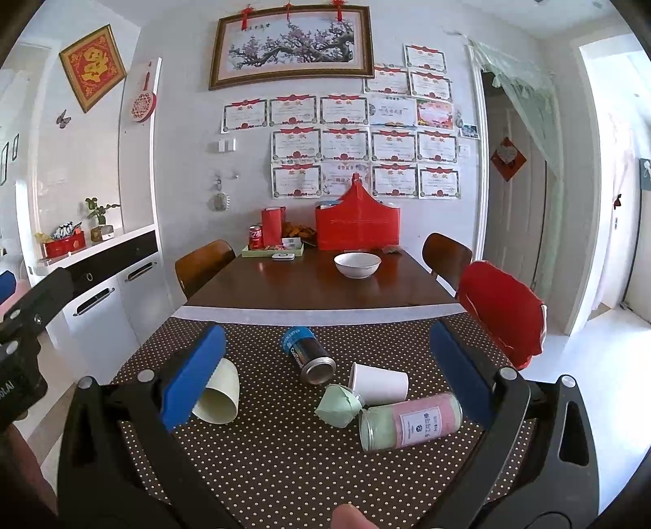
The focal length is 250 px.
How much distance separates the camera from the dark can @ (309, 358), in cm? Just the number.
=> 39
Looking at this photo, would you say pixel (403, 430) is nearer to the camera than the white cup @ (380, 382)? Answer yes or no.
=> Yes
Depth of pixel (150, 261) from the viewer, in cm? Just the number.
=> 134
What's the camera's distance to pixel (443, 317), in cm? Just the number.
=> 60
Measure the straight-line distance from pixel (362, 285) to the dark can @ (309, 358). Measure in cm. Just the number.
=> 47
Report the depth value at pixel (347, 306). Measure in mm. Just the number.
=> 696
